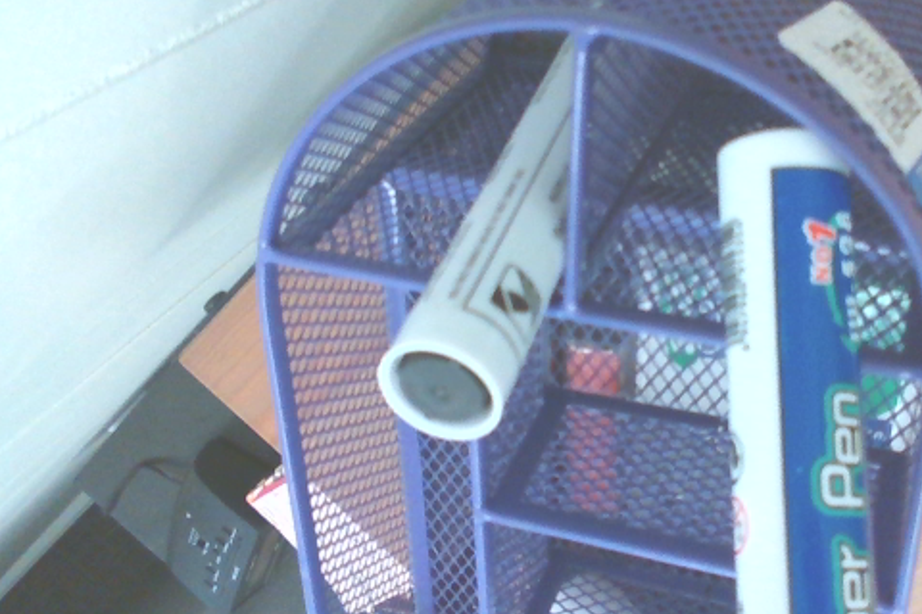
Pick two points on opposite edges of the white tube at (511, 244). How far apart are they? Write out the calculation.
True size ≈ 1.6 cm
Edges: (466, 218), (561, 273)
Apparent size = √((561 − 466)² + (273 − 218)²) = 110 px
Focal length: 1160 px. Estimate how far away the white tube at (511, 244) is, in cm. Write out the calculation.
Depth = focal length × true size ÷ apparent size = 1160 × 1.6 ÷ 110 = 16.9 cm
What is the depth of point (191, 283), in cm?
55.9
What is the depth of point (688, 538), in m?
0.197
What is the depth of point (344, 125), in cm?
19.1
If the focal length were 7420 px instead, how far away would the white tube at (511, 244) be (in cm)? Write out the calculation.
Depth = focal length × true size ÷ apparent size = 7420 × 1.6 ÷ 110 = 107.9 cm
